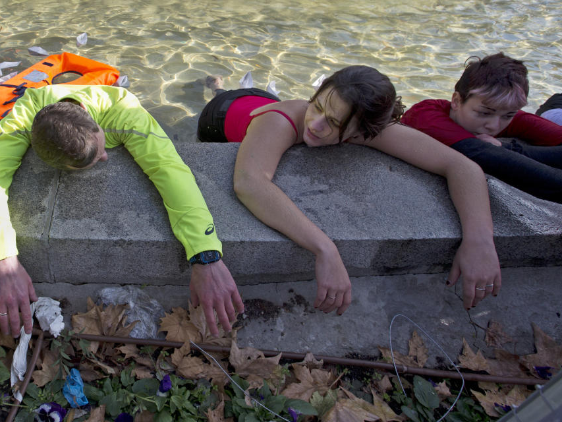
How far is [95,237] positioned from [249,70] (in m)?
3.84

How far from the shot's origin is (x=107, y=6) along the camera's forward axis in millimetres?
6565

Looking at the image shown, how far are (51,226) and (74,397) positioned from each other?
85 centimetres

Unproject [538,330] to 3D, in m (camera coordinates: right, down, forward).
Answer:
(1.49, 0.69, 2.55)

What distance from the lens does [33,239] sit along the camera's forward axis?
220cm

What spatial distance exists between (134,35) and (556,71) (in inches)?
227

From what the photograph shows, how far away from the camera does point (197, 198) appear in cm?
228

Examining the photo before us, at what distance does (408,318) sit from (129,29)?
545cm

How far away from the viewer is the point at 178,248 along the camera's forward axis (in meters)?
2.28

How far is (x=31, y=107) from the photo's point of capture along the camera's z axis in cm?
258

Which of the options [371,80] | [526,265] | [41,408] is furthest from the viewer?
[526,265]

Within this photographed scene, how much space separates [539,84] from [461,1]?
302 centimetres

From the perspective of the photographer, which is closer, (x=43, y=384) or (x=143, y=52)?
(x=43, y=384)

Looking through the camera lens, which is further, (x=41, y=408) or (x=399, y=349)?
(x=399, y=349)

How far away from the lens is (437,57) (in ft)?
20.3

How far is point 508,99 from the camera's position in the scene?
290 cm

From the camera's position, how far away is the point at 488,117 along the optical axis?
9.86ft

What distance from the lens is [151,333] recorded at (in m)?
2.37

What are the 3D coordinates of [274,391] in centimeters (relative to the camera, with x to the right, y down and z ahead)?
(-3, 89, 216)

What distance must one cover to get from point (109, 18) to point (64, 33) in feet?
2.42

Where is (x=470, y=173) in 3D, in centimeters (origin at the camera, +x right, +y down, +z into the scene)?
(109, -22, 255)

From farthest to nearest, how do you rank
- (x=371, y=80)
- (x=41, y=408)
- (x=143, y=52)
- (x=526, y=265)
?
(x=143, y=52) → (x=526, y=265) → (x=371, y=80) → (x=41, y=408)

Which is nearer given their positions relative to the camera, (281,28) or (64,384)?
(64,384)
